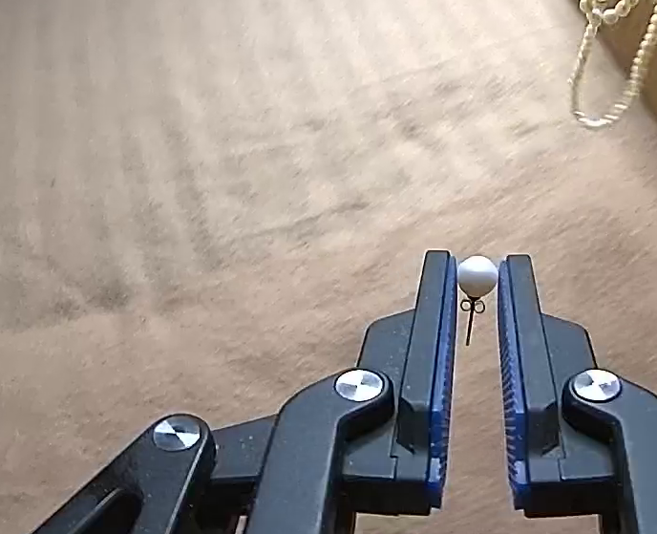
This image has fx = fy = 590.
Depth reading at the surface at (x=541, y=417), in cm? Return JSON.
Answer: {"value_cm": 8.1}
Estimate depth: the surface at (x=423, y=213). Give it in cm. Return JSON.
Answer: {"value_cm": 24.0}
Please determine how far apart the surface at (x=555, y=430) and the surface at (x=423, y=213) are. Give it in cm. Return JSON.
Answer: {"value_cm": 16.7}
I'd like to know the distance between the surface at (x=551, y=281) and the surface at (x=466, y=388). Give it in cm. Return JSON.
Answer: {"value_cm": 5.7}
